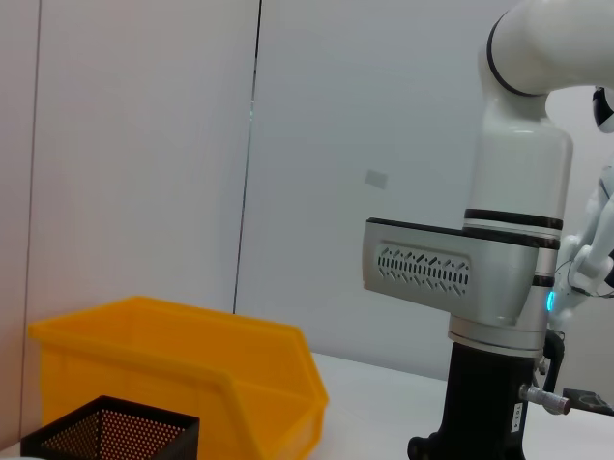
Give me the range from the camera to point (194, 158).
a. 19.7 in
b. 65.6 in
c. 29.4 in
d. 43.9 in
c
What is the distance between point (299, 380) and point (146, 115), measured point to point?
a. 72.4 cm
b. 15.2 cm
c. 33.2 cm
c
